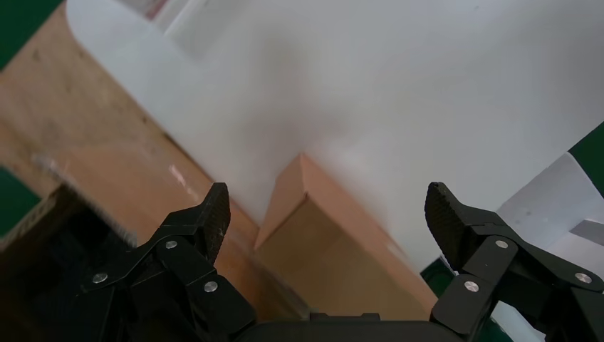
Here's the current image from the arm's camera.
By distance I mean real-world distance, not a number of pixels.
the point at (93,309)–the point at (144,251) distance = 0.026 meters.
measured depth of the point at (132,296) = 0.095 meters.
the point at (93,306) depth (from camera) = 0.081 meters.
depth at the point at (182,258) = 0.098 meters.
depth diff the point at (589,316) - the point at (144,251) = -0.027 meters.
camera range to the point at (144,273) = 0.099 meters.
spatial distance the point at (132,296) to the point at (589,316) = 0.126 meters.
